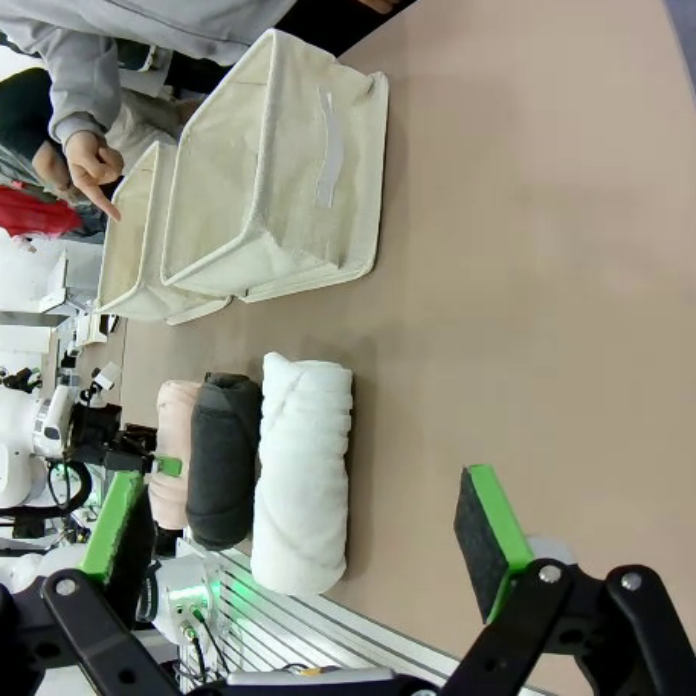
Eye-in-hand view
The maximum extent of the white towel at (307, 402) is roughly 21 cm.
The white towel at (307, 402) lies at a distance from the dark grey towel at (226, 417) of about 17 cm.
Of the white towel at (307, 402) and the dark grey towel at (226, 417), the one nearer the lens is the white towel.
